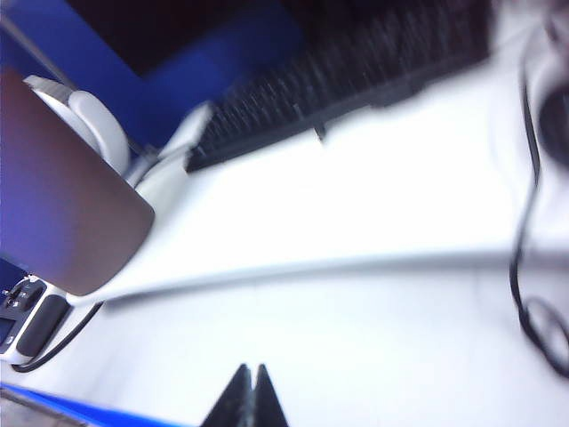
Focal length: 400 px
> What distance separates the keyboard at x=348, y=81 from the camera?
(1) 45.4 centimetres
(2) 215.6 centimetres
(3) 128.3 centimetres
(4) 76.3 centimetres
(1) 45.4 centimetres
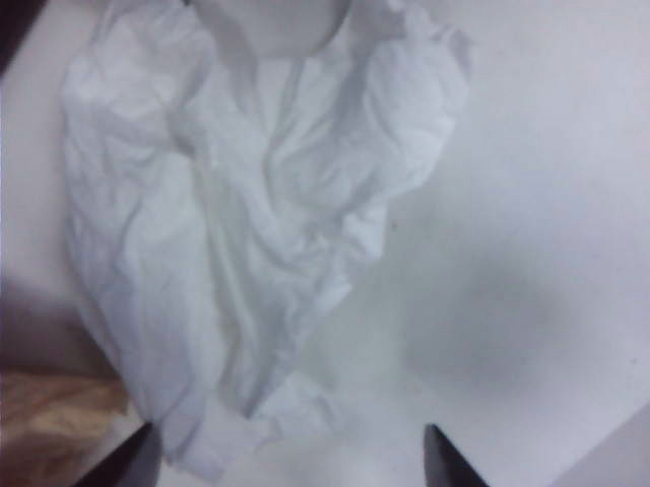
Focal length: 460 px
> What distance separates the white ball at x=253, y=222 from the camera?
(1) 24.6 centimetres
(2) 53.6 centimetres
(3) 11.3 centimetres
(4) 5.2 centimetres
(3) 11.3 centimetres
